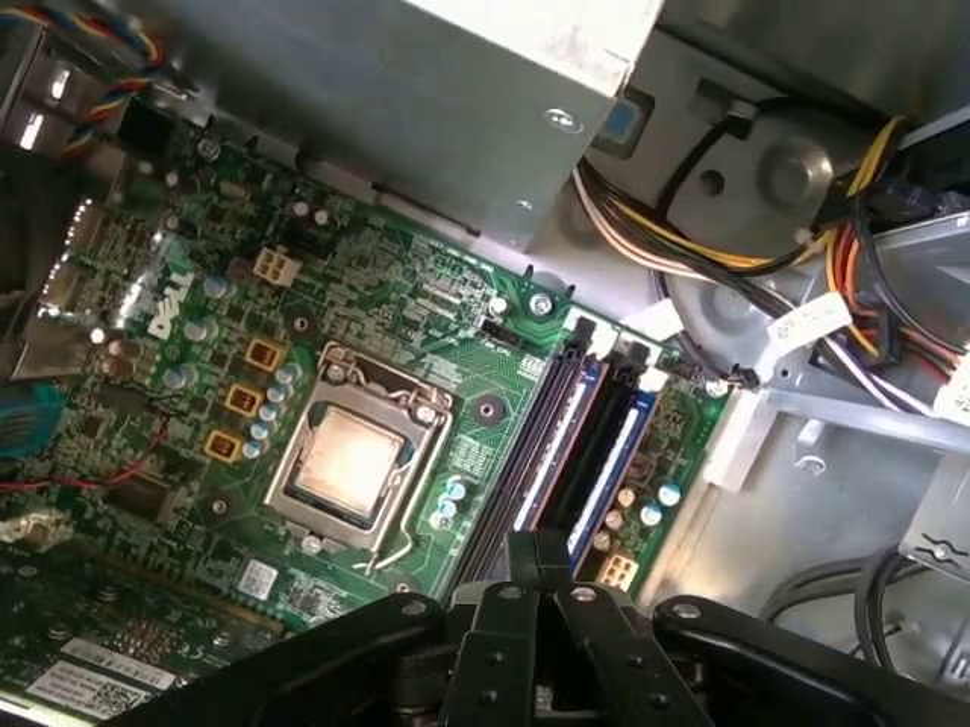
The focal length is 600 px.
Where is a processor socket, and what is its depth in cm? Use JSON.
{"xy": [366, 447], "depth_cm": 21.6}
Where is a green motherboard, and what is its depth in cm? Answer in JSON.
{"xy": [300, 390], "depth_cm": 21.6}
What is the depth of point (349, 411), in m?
0.216
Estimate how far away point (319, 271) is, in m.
0.217
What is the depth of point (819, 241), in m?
0.199
